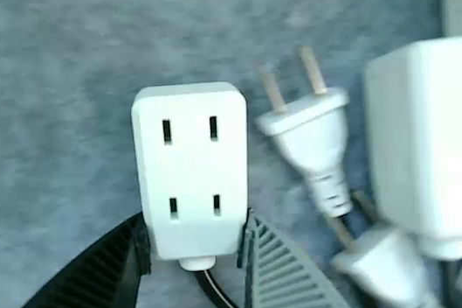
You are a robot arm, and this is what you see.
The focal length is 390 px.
Query: Does the smooth white rectangular socket block fit in 2 centimeters of space side to side? True or false?
Result: false
Query: Check the length of the smooth white rectangular socket block. Measure in centimetres. Use a full sentence.
Result: The object referred to as the smooth white rectangular socket block is roughly 6.1 centimeters long.
